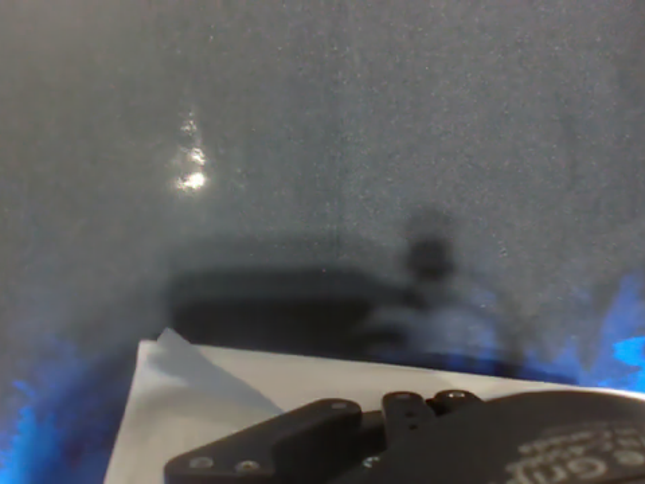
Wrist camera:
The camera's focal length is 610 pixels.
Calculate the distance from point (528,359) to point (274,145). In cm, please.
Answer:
I'd say 17.5 centimetres.
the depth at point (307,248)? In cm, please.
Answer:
Looks like 30.0 centimetres.
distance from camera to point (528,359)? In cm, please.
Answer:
I'd estimate 32.8 centimetres.
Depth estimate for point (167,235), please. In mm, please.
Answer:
Close to 287 millimetres.
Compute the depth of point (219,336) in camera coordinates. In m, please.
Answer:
0.294 metres from the camera.
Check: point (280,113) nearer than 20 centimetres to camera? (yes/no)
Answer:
no
